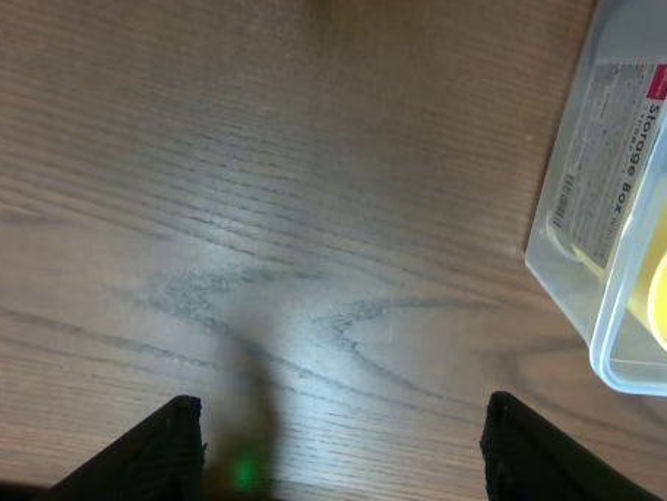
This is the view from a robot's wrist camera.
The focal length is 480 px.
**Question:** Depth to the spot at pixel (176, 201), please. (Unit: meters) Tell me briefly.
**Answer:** About 0.254 m from the camera.

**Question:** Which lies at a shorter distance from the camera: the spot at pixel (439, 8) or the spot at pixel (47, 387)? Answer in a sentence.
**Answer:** The spot at pixel (439, 8) is closer.

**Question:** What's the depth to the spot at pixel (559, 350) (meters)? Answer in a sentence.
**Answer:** It's roughly 0.304 m from the lens.

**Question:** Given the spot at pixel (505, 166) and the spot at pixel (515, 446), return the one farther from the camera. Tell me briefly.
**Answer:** the spot at pixel (505, 166)

